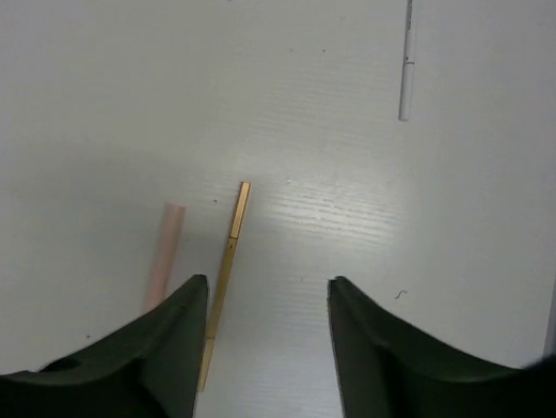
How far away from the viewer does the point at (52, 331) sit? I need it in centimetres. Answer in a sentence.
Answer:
From the viewpoint of this photo, the point at (52, 331) is 29.0 centimetres away.
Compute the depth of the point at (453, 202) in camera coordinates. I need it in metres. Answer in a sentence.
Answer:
The camera sees the point at (453, 202) at a depth of 0.311 metres.
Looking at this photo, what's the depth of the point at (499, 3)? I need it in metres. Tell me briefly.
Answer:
The point at (499, 3) sits 0.312 metres from the camera.
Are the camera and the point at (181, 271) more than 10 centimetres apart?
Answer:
Yes.
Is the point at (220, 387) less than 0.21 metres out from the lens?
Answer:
No.
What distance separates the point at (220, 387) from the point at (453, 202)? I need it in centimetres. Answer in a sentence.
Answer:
The vector from the point at (220, 387) to the point at (453, 202) has a length of 21.8 centimetres.
